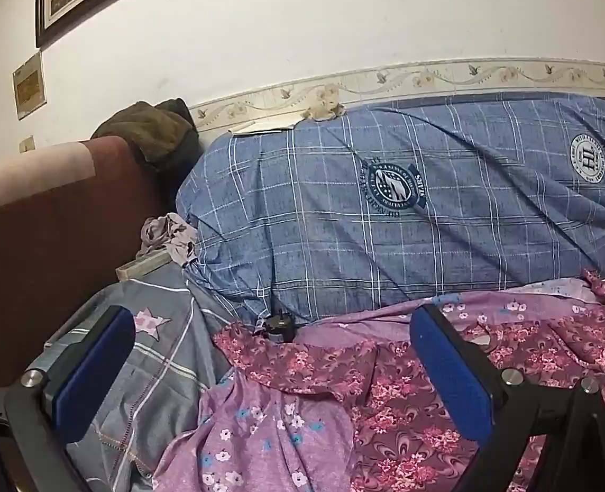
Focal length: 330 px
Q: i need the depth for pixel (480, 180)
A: 63.2cm or so.
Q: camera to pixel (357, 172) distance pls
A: I'd say 70.5cm.
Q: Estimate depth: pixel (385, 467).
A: Pixel (385, 467) sits about 35.4cm away.
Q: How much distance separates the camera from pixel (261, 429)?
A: About 45.6cm.
